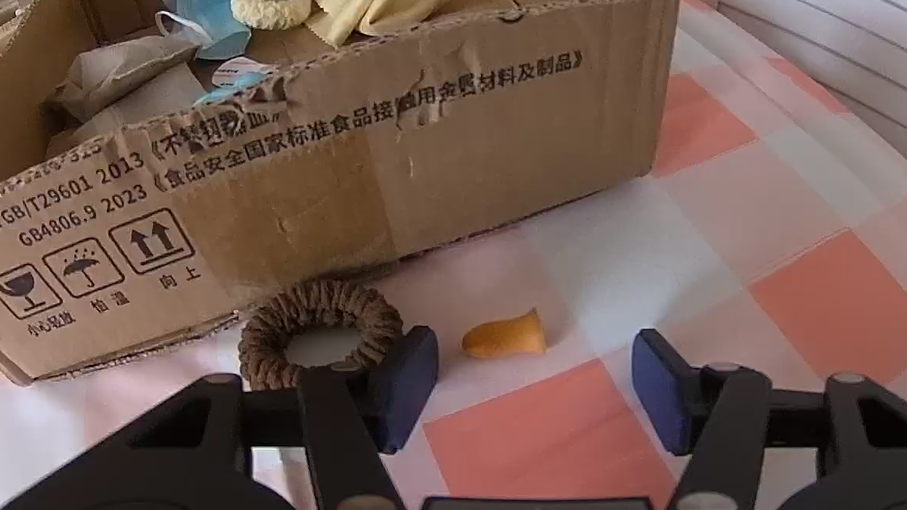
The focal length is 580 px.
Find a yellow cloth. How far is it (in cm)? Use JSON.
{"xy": [389, 1], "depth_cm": 22.3}
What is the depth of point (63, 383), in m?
0.133
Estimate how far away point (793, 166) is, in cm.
21.2
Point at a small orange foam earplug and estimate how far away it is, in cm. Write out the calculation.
Position in the image: (505, 338)
Endpoints: (462, 352), (543, 329)
Span in the image = √((543 − 462)² + (352 − 329)²) = 84 px
Real span ≈ 2.3 cm
Depth = focal length × real span ÷ span in the image = 580 × 2.3 ÷ 84 = 15.9 cm
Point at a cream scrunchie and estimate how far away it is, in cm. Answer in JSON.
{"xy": [271, 8], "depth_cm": 23.9}
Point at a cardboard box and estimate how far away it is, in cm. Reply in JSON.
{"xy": [420, 156], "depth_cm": 14.7}
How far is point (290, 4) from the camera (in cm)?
24.7
